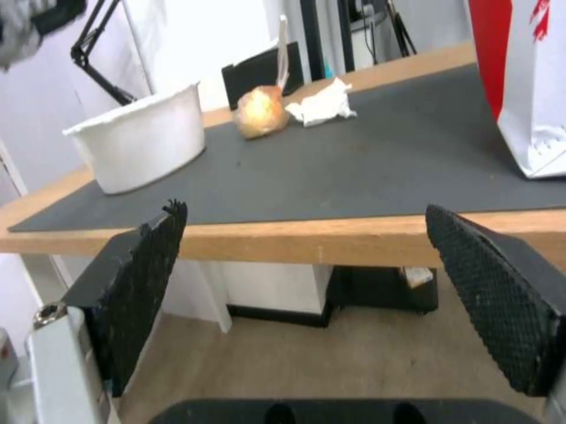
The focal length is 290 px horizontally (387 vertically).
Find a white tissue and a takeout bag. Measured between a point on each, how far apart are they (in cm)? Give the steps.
White tissue: at (329, 103), depth ≈ 44.9 cm
Takeout bag: at (519, 34), depth ≈ 18.6 cm
Difference across the image ≈ 9.1 cm
Depth difference = 44.9 - 18.6 = 26.3 cm
Straight-line distance = √(difference across the image² + depth difference²) = √(9.1² + 26.3²) = 27.8 cm
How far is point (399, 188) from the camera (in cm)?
23.8
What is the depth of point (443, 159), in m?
0.255
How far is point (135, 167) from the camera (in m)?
0.447
